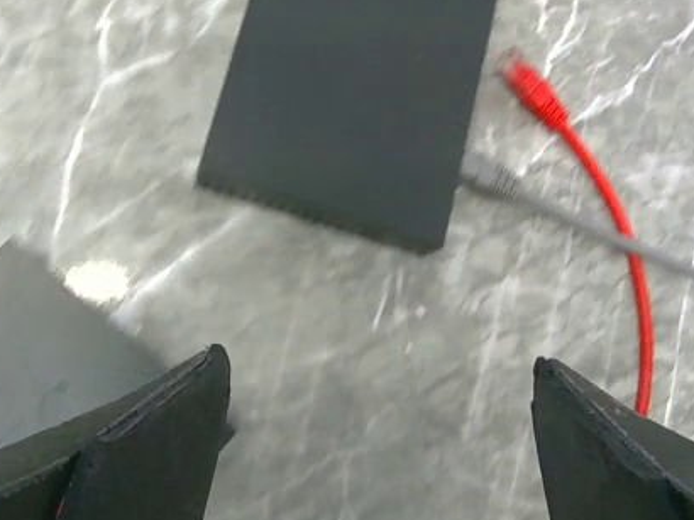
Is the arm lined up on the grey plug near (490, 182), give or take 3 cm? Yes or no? no
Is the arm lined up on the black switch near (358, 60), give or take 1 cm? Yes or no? no
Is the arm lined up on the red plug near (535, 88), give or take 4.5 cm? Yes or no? no
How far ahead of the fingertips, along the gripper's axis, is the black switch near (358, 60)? approximately 15.7 cm
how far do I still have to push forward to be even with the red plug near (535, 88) approximately 18.6 cm
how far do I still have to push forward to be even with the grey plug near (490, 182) approximately 14.0 cm
